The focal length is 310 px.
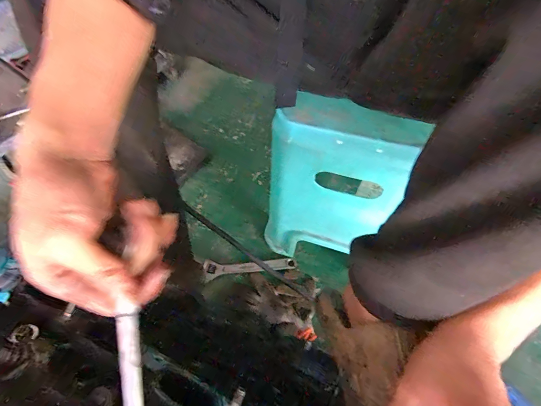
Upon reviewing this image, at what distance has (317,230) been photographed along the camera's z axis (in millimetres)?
682

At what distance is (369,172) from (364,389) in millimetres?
325

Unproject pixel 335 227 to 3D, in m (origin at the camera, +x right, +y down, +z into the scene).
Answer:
(0.135, 0.050, 0.638)

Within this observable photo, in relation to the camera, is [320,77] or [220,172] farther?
[220,172]

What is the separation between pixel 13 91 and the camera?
1.138 metres

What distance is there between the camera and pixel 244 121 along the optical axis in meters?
1.136

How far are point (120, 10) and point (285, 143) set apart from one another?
322 mm

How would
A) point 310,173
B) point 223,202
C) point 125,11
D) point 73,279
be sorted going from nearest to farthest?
point 73,279, point 125,11, point 310,173, point 223,202

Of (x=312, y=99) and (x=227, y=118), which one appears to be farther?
(x=227, y=118)

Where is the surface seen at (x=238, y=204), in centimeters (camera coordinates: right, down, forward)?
(-10.2, 0.5, 96.8)

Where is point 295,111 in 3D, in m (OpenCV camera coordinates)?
(0.039, -0.143, 0.478)

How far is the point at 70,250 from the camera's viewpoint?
0.169 m

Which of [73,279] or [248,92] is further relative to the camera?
[248,92]

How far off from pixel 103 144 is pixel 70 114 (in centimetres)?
2.7

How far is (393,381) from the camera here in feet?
0.808

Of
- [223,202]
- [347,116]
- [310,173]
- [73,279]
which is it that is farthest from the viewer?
[223,202]

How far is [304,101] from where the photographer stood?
47.0 centimetres

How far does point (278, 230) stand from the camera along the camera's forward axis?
0.777m

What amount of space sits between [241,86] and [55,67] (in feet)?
3.134

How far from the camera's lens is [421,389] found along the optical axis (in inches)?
8.41

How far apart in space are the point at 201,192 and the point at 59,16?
0.758m

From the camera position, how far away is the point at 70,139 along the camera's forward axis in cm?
20.4

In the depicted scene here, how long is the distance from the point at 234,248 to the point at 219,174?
26.7 cm
